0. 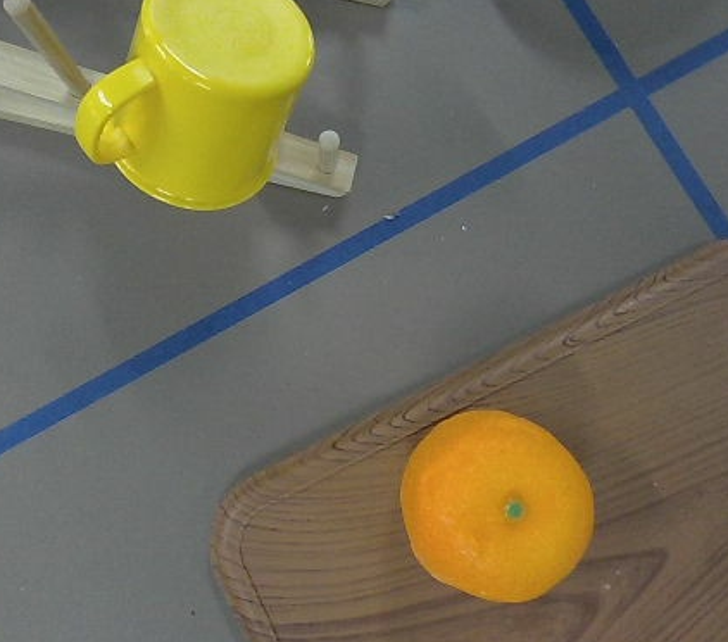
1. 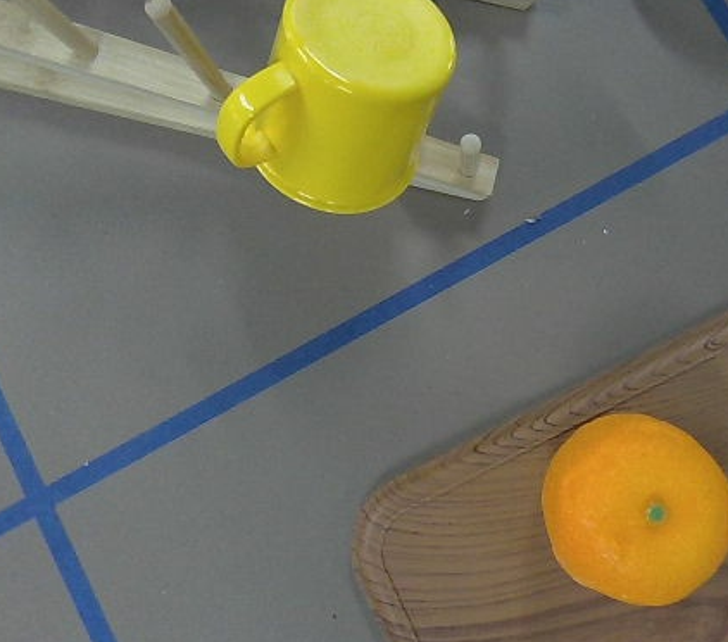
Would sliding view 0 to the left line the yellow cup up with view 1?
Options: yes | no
no
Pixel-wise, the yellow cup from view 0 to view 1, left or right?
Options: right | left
right
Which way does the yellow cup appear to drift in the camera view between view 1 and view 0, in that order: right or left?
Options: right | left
left
